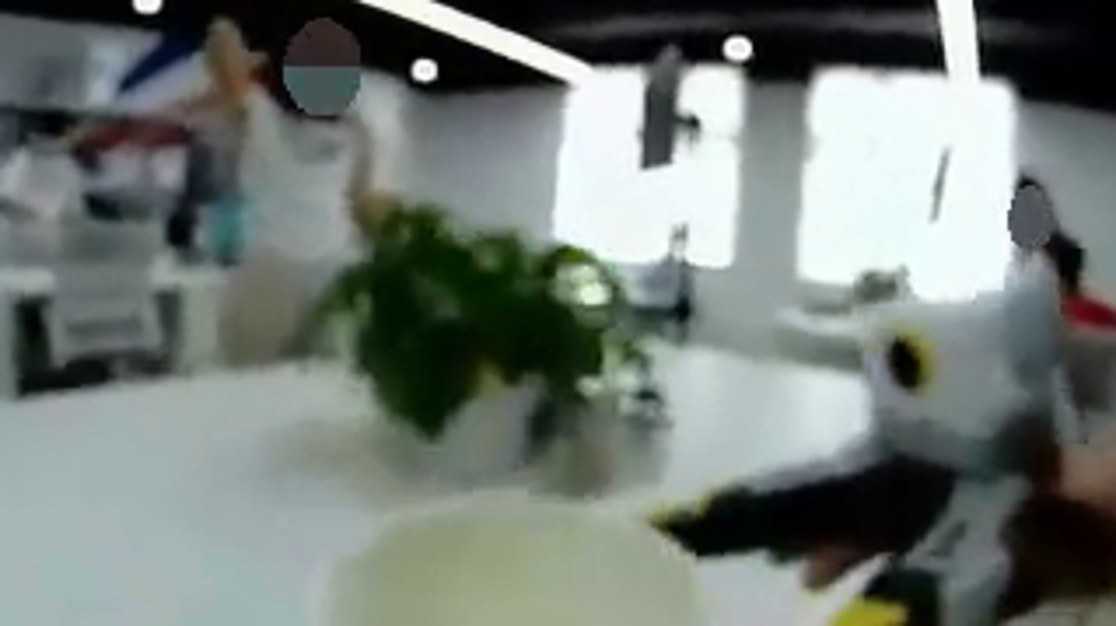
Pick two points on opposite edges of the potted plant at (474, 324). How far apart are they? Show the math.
Real span ≈ 28.4 cm
Opposite edges: (375, 395), (580, 249)
Span in the image = √((580 − 375)² + (395 − 249)²) = 252 px
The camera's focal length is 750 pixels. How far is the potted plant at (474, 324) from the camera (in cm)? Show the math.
Distance from the camera = focal length × real span ÷ span in the image = 750 × 28.4 ÷ 252 = 84.5 cm
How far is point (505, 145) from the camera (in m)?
6.424
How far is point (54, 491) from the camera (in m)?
0.669
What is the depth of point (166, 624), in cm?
47.0
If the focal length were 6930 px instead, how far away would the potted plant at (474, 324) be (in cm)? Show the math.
Distance from the camera = focal length × real span ÷ span in the image = 6930 × 28.4 ÷ 252 = 781.0 cm
